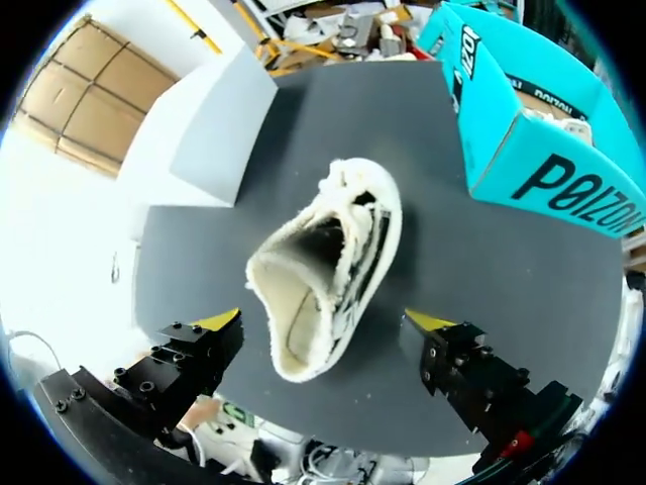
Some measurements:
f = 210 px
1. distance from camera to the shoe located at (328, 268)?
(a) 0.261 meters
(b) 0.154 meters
(b) 0.154 meters
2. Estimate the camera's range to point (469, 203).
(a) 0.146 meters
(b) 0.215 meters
(b) 0.215 meters
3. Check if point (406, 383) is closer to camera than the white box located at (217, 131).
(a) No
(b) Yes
(b) Yes
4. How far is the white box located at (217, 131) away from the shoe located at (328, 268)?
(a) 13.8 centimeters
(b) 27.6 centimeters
(b) 27.6 centimeters
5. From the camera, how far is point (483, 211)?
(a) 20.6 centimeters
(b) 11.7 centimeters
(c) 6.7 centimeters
(a) 20.6 centimeters
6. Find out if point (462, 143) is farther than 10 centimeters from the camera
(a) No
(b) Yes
(b) Yes
